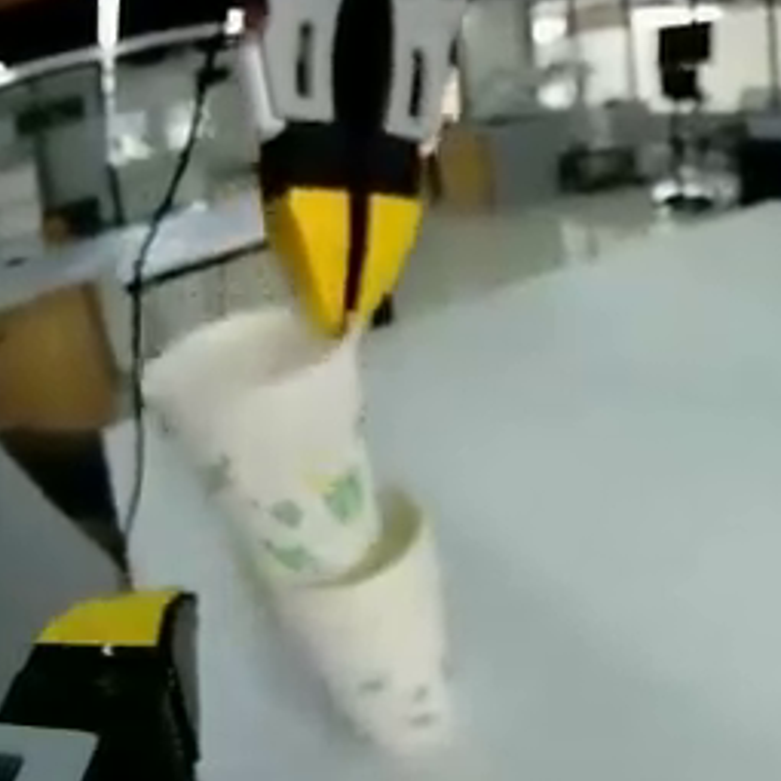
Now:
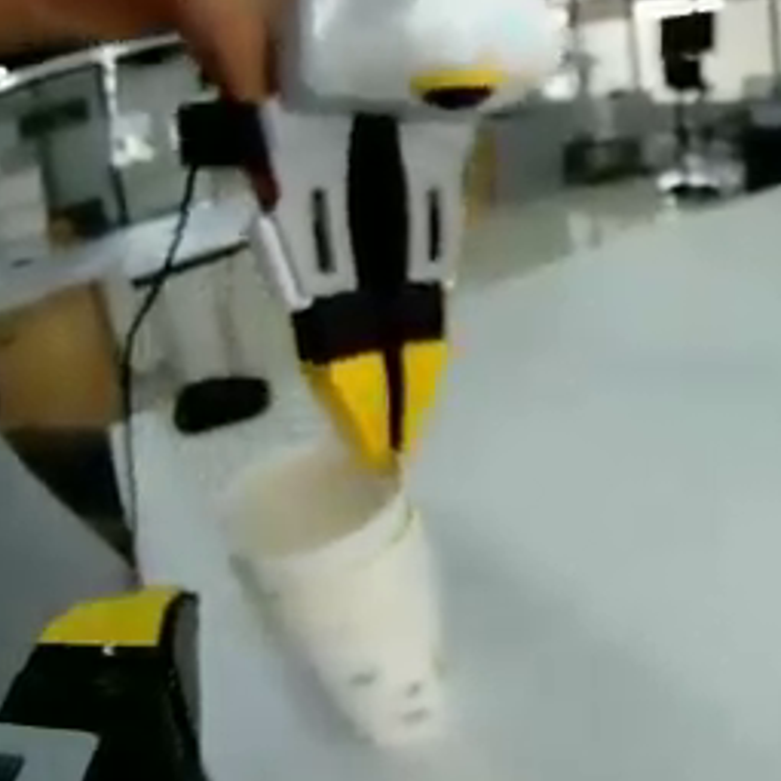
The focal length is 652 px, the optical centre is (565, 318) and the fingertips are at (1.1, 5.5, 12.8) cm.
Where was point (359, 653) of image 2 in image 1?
[368, 658]
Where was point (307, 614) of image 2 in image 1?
[311, 612]
